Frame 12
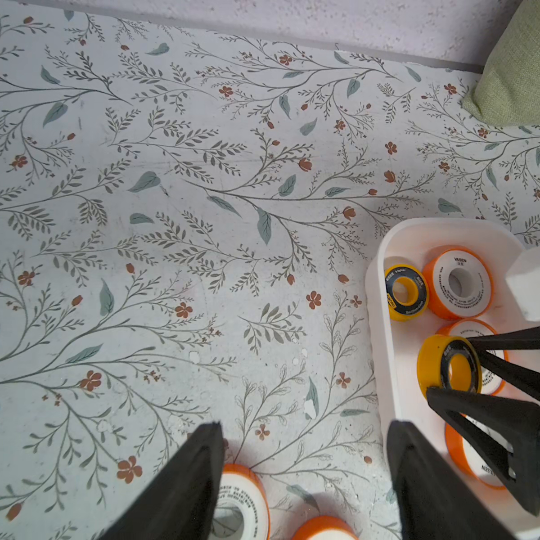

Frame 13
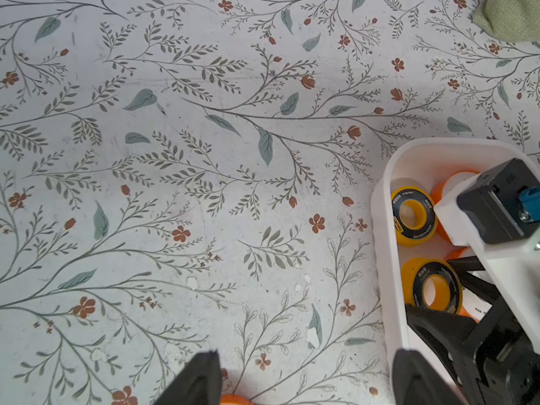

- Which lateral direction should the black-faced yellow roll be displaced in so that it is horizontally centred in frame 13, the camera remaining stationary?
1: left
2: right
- 1
